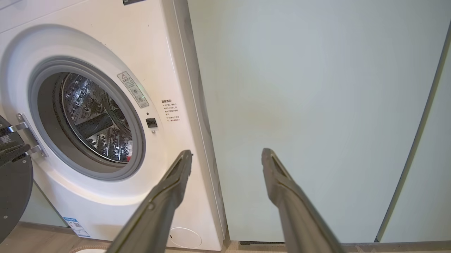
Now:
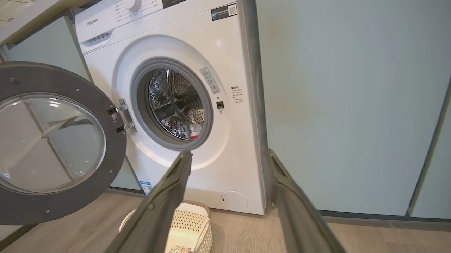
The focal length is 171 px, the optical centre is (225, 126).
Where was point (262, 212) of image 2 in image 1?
[219, 248]
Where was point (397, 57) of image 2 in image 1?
[370, 66]
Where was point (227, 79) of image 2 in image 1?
[154, 89]
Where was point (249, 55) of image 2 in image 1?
[183, 57]
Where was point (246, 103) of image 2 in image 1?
[184, 122]
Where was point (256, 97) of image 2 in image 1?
[197, 114]
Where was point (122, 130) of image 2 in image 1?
[20, 157]
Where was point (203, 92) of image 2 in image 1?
[126, 106]
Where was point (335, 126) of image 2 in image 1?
[297, 150]
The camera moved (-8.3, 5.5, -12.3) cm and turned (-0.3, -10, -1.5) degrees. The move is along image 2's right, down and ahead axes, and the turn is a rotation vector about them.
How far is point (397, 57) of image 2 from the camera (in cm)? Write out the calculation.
Match in image 1: (370, 66)
Lens distortion: too large to triangulate
Depth ≈ 36.4 cm
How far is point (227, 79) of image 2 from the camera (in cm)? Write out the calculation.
Match in image 1: (154, 89)
Lens distortion: small
Without the rotation = (154, 89) rotated by (0.3, 10, 1.5) degrees = (188, 89)
Disparity in x = 188 - 227 = -39 px
Pixels from centre = 188 - 225 = -37 px
Depth = (focal length · move right - pixels from centre · move ahead) / disparity = (171 · (-8.3) - (-37) · (-12.3)) / (-39) = (-1419.3 - 455.1) / (-39) = -1874.4 / (-39) = 48.1 cm
